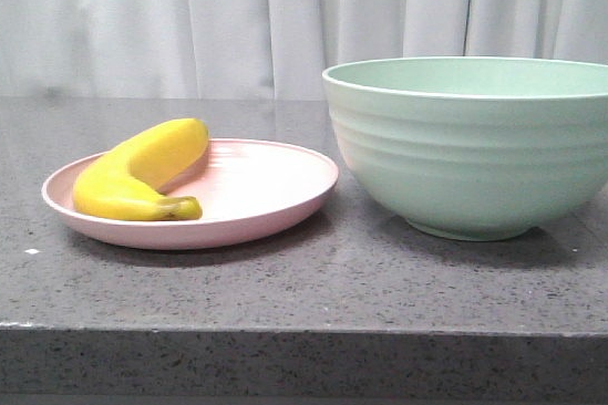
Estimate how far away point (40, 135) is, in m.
0.865
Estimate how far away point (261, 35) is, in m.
0.810
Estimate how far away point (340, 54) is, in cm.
81.5
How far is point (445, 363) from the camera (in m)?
0.257
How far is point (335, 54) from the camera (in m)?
0.837
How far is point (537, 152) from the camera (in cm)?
26.7
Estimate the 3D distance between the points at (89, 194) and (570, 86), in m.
0.333
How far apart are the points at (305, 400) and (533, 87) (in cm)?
29.2
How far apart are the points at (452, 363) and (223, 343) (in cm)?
10.8
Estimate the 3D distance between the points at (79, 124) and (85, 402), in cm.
68.6
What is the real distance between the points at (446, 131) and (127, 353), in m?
0.187
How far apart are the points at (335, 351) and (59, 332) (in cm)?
13.0
